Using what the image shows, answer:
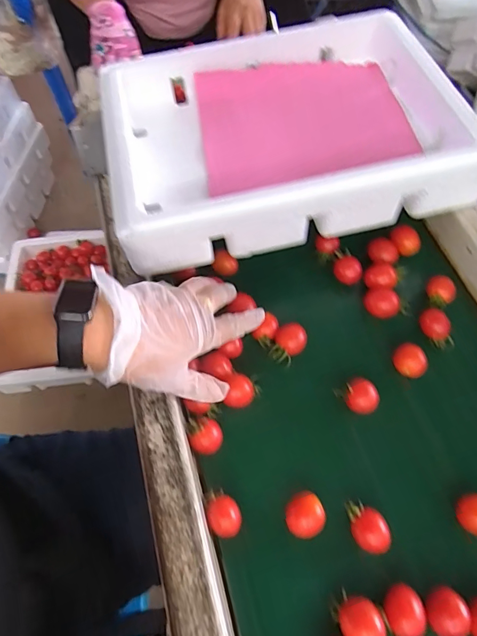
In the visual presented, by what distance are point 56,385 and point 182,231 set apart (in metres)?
0.602

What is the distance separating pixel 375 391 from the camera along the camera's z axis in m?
0.374

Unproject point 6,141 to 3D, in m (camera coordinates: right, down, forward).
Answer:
(-0.524, -0.398, 0.955)

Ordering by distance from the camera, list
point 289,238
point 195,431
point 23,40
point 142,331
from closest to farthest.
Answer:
point 142,331, point 195,431, point 289,238, point 23,40

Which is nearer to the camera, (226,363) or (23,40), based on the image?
(226,363)

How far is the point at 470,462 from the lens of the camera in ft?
1.143

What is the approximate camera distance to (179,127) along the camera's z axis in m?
0.484

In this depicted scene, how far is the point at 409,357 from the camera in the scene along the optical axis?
38.4 centimetres

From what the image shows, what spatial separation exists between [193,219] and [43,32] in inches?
30.48

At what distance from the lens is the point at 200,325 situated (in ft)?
1.116

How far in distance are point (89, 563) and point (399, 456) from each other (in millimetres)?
289

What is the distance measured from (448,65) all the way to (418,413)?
4.153 feet

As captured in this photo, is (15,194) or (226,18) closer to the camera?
(226,18)

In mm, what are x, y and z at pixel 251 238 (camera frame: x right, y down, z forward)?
(12, -72, 385)

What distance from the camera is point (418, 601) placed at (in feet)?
0.982

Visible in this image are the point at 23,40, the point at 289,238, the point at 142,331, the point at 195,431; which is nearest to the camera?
the point at 142,331

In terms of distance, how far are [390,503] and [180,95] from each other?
47.5 centimetres

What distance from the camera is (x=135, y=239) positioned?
1.177 ft

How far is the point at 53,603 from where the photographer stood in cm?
33.0

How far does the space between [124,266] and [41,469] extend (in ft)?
0.756

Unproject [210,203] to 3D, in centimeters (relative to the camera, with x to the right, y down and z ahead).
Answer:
(-2.4, -9.8, 36.4)

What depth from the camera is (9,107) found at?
99.4cm
